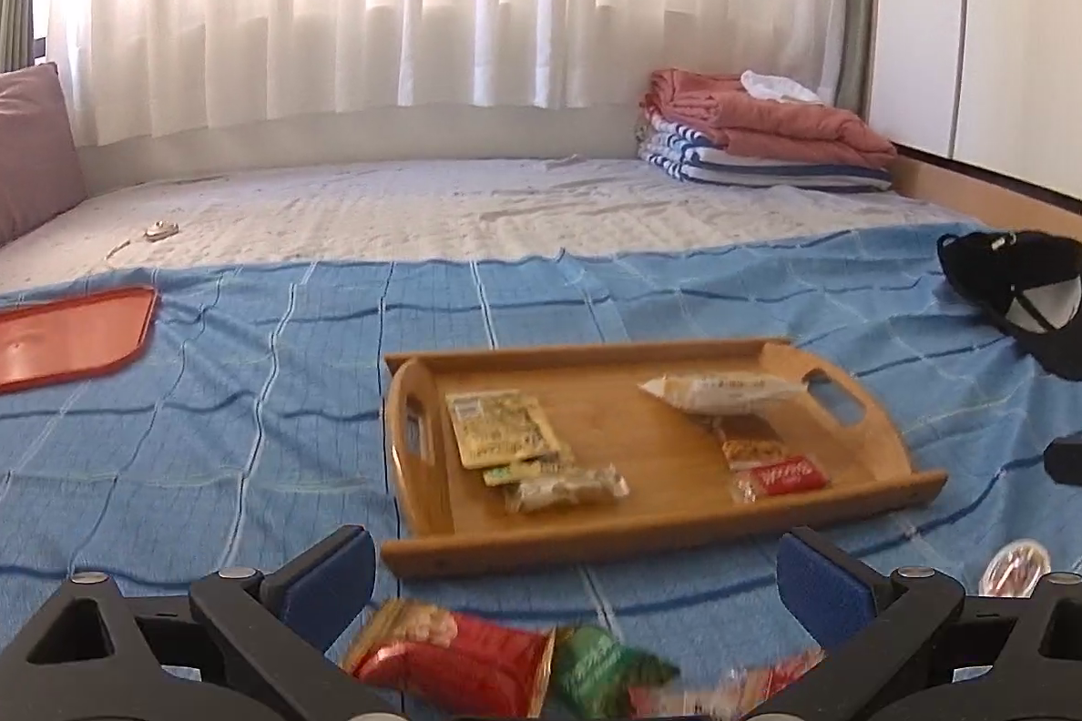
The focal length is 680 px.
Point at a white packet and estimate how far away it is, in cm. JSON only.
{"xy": [719, 390], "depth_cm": 46.7}
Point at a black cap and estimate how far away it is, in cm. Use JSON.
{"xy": [1051, 307], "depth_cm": 76.0}
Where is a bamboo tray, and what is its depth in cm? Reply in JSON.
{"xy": [658, 432], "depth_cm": 50.0}
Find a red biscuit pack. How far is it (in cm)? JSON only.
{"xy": [780, 478], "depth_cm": 43.5}
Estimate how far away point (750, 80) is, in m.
1.63
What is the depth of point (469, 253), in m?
0.94
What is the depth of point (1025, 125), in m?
1.13
